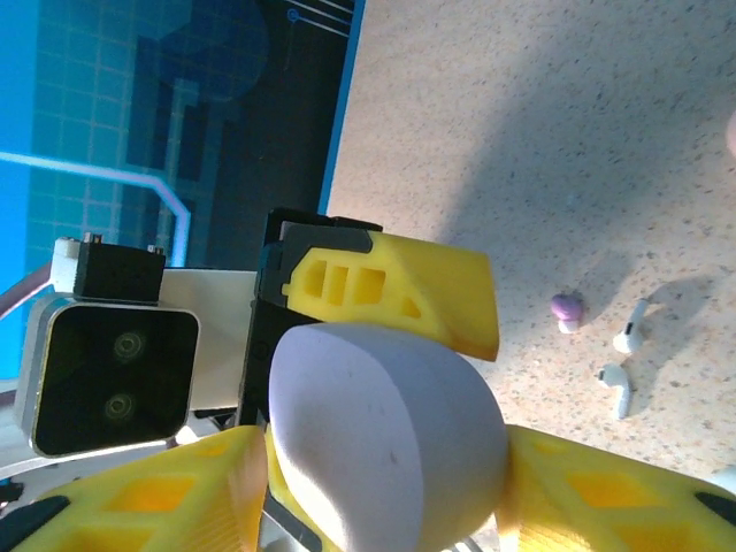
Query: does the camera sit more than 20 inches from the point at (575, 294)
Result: No.
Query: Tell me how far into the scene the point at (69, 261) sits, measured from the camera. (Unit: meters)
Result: 0.142 meters.
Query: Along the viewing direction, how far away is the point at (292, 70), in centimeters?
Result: 71.5 centimeters.
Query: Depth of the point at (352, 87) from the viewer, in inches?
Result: 26.8 inches.
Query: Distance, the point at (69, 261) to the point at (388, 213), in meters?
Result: 0.431 meters.
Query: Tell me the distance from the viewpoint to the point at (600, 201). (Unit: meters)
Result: 0.297 meters.
